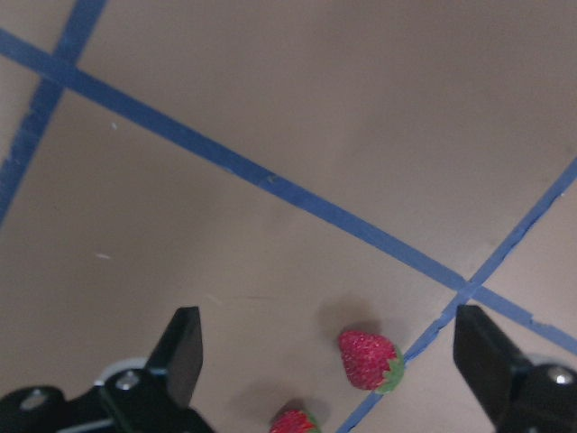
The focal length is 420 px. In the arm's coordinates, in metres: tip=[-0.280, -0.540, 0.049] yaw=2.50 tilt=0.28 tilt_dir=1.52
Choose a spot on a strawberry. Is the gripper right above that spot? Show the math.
Strawberry: at (373, 361)
Going straight down, the gripper lands at: (301, 239)
Gap right in the image ≈ 0.035 m
Gap up in the image ≈ -0.064 m
Image right, in the arm's axes = (cos(yaw), sin(yaw)) = (cos(2.50), sin(2.50)) = (-0.801, 0.598)
Image up, in the arm's axes = (-sin(yaw), cos(yaw)) = (-0.598, -0.801)
Move = gap right · image right + gap up · image up = 0.035 · (-0.801, 0.598) + (-0.064) · (-0.598, -0.801) = (0.010, 0.072) m
New position = tip + move = (-0.280, -0.540) + (0.010, 0.072) = (-0.270, -0.468) m
Distance to move = √(0.010² + 0.072²) = 0.073 m
Lined up (within 0.02 m)? 0.073 ≥ 0.02, so no
